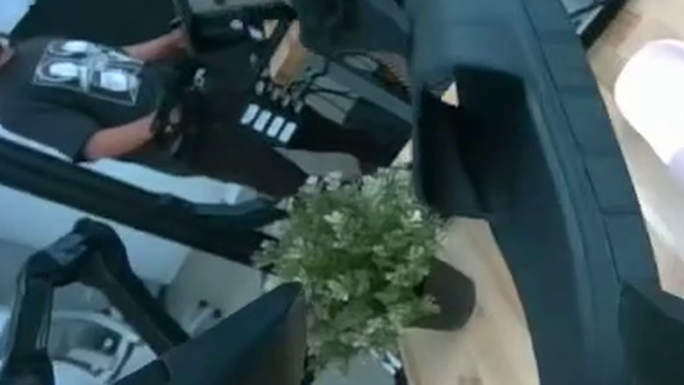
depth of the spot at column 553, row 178 175 mm
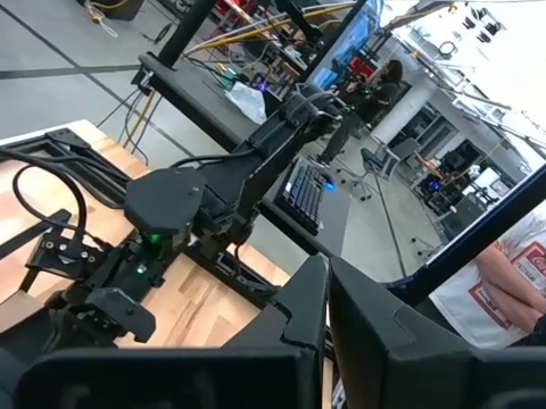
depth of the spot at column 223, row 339 654 mm
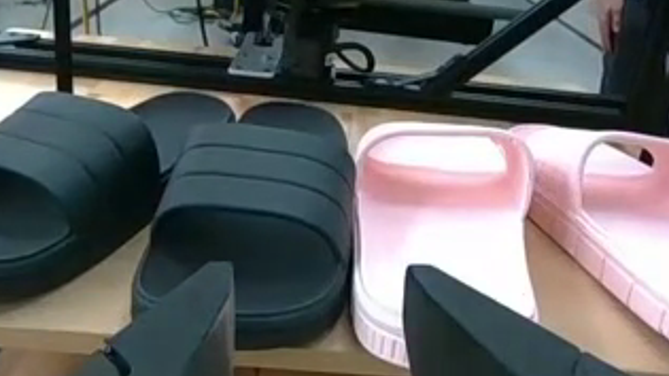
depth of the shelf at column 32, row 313 303 mm
